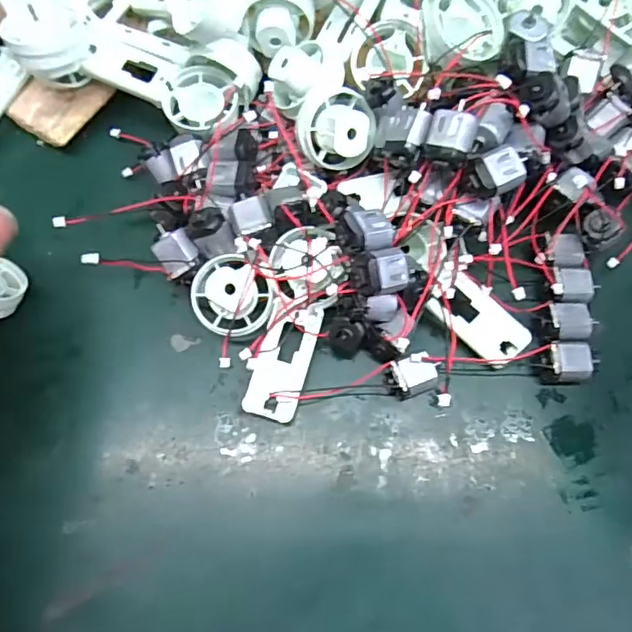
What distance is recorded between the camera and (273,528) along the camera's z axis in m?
0.257

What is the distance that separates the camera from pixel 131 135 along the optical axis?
32.6 cm

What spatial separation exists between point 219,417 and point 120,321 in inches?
3.03

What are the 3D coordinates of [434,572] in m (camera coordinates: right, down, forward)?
(0.054, 0.117, 0.250)

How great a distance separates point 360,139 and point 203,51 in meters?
0.098

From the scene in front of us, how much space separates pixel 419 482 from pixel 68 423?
0.578 feet

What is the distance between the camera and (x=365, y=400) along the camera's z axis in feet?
0.902

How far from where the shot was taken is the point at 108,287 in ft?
0.978

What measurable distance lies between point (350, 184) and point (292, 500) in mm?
160

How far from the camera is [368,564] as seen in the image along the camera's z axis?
9.91 inches

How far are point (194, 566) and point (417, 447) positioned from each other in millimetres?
119

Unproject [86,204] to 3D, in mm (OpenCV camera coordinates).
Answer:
(-131, -64, 314)

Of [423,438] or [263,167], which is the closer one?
[423,438]

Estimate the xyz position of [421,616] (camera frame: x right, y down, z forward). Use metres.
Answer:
(0.047, 0.134, 0.244)

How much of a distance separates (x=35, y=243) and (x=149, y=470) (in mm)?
143

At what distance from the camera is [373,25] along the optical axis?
0.285m

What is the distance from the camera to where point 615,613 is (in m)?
0.244

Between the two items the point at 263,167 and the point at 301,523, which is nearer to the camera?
the point at 301,523

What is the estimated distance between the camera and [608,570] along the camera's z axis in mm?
247

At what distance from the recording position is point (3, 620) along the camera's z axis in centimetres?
24.5
